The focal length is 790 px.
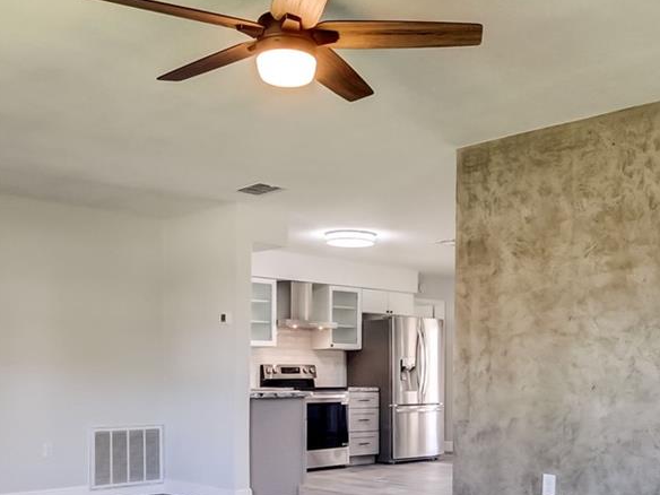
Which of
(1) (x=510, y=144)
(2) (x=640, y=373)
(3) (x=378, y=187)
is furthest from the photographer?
(3) (x=378, y=187)

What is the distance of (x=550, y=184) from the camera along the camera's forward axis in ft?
15.0

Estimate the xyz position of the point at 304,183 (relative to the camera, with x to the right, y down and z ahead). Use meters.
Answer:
(-0.17, -0.44, 6.04)

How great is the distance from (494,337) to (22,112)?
2.93 metres

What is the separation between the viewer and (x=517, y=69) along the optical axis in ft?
12.2

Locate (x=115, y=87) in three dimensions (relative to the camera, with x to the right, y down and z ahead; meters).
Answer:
(-1.03, -0.75, 4.13)

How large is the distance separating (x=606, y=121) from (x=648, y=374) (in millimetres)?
1399

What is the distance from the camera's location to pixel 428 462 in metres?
9.60

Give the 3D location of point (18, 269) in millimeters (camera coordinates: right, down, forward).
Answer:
(-2488, 224, 6642)

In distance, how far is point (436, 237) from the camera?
8.19 m

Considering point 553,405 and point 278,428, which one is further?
point 278,428

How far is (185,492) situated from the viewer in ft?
22.7

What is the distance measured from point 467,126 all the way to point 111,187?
9.67 ft

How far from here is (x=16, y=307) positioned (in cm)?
659

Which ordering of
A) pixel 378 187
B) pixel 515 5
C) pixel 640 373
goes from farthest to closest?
1. pixel 378 187
2. pixel 640 373
3. pixel 515 5

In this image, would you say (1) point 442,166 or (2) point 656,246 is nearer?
(2) point 656,246

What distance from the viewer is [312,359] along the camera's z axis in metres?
9.65

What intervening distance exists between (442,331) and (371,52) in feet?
23.4

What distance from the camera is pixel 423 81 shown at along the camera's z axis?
3899 millimetres

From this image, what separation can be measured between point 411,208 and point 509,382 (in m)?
2.52

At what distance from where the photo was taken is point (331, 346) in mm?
9449

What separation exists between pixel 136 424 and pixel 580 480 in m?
4.33

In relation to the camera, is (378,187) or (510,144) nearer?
(510,144)
